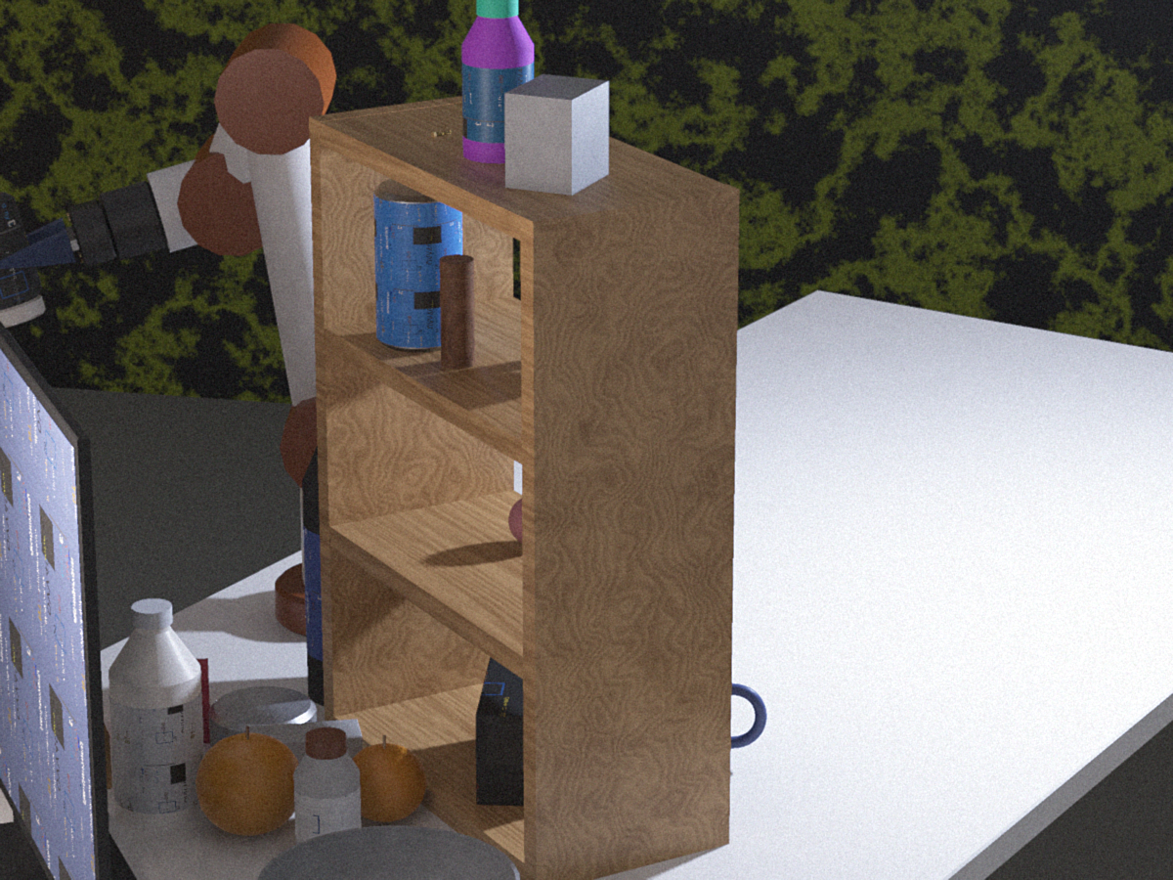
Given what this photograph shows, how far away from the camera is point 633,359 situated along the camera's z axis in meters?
2.459

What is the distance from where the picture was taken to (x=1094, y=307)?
19.394 feet

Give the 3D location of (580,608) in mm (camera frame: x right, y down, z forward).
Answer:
(-5, 120, 2497)

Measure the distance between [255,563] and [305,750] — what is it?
2.847m

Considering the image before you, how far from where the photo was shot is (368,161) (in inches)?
101.94

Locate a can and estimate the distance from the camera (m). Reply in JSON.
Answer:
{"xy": [411, 265], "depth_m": 2.619}

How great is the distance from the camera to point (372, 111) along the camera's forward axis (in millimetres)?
2678

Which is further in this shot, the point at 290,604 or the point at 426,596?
the point at 290,604

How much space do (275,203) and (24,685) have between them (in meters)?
0.643

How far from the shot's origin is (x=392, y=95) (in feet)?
19.850

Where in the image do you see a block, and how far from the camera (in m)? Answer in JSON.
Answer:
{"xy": [556, 134], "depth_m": 2.441}

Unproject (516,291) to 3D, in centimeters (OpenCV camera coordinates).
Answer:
(-12.2, -25.8, 611.9)

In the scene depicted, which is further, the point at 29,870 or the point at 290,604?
the point at 290,604

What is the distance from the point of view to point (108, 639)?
523.3 centimetres

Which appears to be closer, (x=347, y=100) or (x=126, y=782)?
(x=126, y=782)

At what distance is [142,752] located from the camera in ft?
8.623

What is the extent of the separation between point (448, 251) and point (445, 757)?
40.4cm

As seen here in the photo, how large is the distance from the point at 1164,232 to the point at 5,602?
3711 mm

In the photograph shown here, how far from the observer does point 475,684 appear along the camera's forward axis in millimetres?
2872
